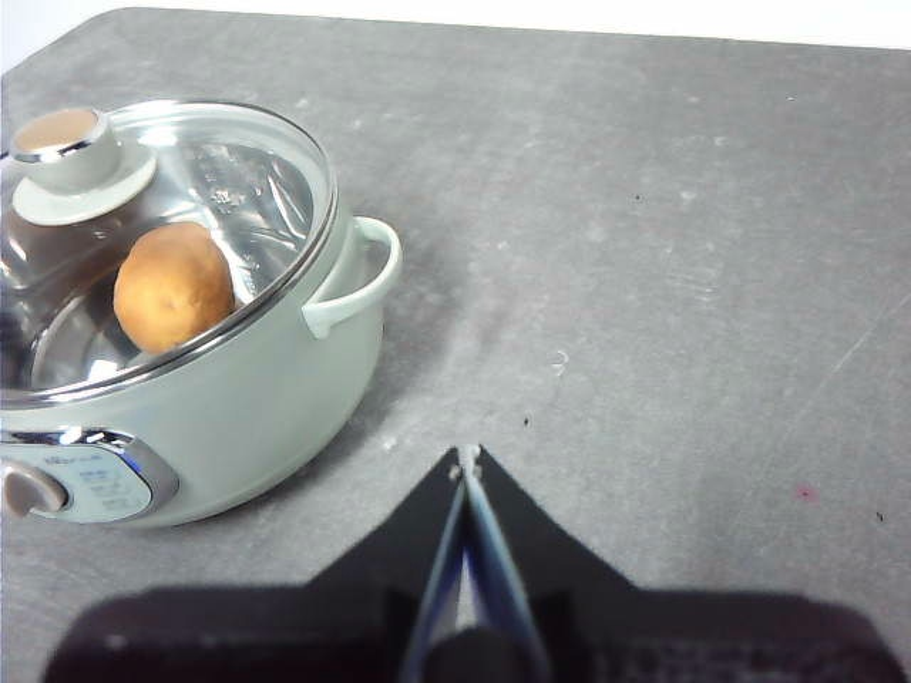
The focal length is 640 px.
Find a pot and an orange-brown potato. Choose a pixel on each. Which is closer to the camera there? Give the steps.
Pot: pixel (215, 386), depth ~ 29.6 cm
Orange-brown potato: pixel (172, 285), depth ~ 35.9 cm
Depths: 29.6 < 35.9
Closer to the camera: pot
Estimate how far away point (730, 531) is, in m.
0.342
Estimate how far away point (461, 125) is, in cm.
62.7
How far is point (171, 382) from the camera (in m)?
0.282
